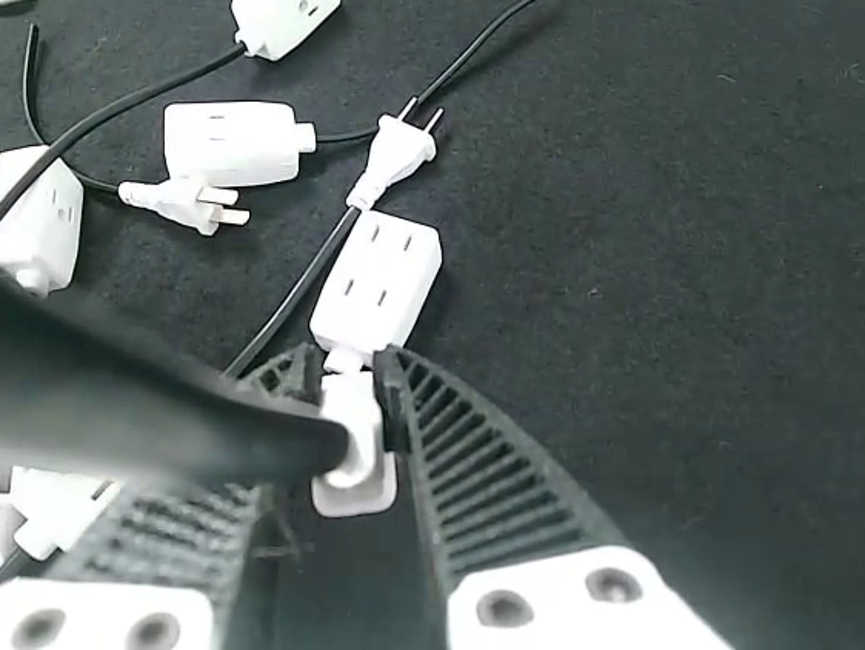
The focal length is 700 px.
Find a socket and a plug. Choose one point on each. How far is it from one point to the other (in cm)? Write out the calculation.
Socket: at (36, 219), depth ≈ 24.7 cm
Plug: at (190, 197), depth ≈ 25.5 cm
Offset in the image plane ≈ 5.2 cm
Depth offset = 25.5 − 24.7 = 0.8 cm
Total distance = √(offset in the image plane² + depth offset²) = √(5.2² + 0.8²) = 5.3 cm
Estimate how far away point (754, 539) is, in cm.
19.6
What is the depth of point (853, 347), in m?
0.221
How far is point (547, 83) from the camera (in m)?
0.289
